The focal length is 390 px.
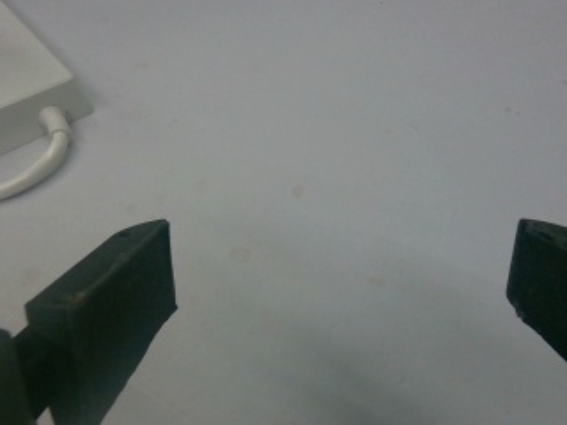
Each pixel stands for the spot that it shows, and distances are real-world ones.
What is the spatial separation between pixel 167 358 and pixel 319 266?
0.067 meters

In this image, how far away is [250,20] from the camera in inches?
11.88

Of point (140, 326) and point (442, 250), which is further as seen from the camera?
point (442, 250)

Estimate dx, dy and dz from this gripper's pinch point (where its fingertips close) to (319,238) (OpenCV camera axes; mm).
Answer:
(1, 5, 56)

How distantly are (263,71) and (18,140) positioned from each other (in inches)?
5.76

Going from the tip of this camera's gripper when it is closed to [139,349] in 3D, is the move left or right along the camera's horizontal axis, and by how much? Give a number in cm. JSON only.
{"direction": "left", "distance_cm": 4.5}

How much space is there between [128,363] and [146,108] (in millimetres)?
191

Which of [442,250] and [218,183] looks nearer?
[442,250]

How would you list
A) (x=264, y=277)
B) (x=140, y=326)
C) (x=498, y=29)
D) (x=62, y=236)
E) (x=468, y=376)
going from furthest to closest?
(x=498, y=29) → (x=62, y=236) → (x=264, y=277) → (x=468, y=376) → (x=140, y=326)

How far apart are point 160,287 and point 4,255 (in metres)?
0.127

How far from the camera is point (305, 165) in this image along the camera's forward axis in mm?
197

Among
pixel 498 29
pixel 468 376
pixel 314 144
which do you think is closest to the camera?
pixel 468 376

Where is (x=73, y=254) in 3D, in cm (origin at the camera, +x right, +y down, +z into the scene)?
(-9.1, 1.8, 17.2)

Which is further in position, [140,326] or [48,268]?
[48,268]

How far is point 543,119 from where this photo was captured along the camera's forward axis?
208mm

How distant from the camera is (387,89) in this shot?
234 mm

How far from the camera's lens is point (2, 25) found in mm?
277

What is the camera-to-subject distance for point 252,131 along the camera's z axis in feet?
0.709

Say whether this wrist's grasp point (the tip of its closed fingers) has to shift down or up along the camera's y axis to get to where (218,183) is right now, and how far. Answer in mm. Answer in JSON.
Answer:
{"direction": "up", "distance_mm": 21}

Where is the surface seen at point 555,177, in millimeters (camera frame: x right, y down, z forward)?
(133, -17, 180)

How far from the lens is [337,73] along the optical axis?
24.8 centimetres

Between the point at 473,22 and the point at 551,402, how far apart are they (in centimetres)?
26.9

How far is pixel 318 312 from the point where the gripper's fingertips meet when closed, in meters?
0.047

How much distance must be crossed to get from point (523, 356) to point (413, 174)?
0.092 metres

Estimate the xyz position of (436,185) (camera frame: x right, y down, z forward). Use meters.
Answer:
(0.074, -0.013, 0.183)

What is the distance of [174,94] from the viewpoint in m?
0.244

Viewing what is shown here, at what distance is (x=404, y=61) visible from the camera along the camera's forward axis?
0.253 meters
